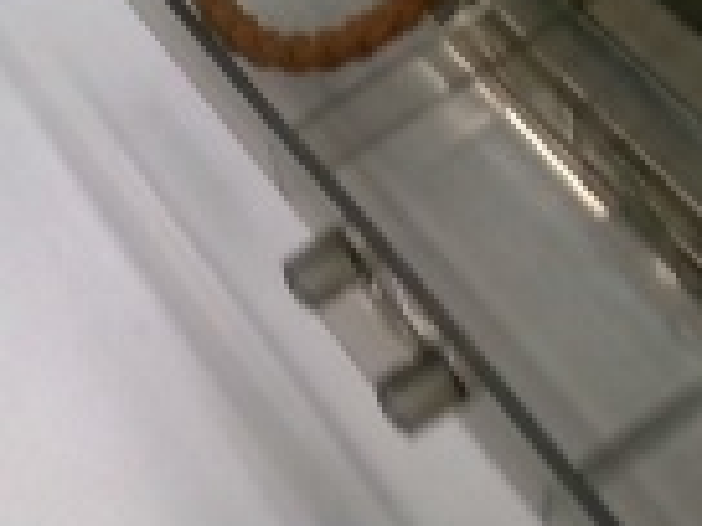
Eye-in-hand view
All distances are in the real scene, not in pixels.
> Measure the straight-line distance from pixel (384, 327) to pixel (276, 404). No need to be exact. Don't use digits.
Six centimetres.
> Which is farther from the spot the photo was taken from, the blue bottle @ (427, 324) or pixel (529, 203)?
Not in frame.
> Give me the direct distance from pixel (487, 136) to the small metal knob @ (420, 394). No need to be exact. Don't use digits.
Nine centimetres.
> Tell me the distance between the camera and pixel (245, 513). No need to be exact. Don't use digits.
Twenty-one centimetres.
